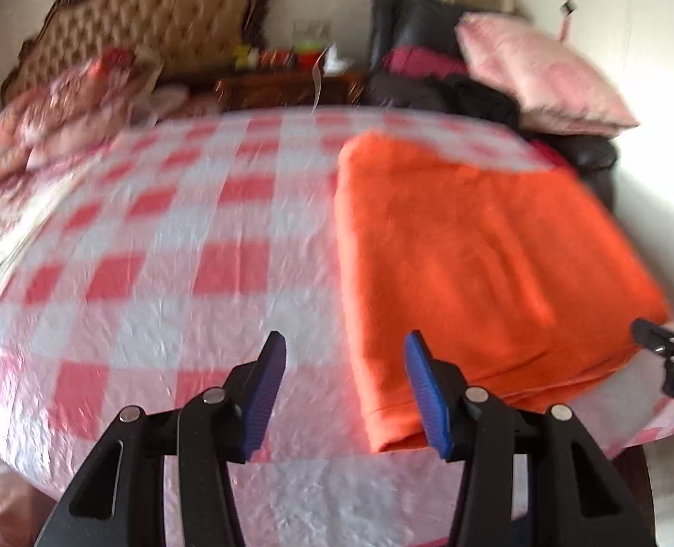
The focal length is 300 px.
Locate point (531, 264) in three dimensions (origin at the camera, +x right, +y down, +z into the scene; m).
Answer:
(0.147, -0.006, 0.190)

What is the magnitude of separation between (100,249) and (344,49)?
4.782 feet

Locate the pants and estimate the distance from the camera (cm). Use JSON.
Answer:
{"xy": [469, 257], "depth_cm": 19.6}

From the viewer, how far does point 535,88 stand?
1.847 ft

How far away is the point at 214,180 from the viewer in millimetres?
303

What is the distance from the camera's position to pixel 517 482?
10.9 centimetres

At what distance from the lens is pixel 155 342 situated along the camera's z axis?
16.6cm

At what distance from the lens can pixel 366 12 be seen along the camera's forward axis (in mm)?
1019

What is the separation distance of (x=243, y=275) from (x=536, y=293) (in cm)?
20.9

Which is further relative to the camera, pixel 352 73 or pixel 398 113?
pixel 352 73

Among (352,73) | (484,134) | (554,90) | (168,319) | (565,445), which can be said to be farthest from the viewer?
(352,73)

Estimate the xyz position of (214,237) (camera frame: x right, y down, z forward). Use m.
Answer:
(-0.104, -0.030, 0.235)

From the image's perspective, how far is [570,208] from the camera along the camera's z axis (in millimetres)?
226

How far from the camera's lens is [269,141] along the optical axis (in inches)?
14.87

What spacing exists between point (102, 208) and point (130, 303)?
18.5 cm

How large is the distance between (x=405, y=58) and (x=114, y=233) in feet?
3.38

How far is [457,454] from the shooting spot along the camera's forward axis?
62mm

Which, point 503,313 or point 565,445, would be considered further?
point 503,313
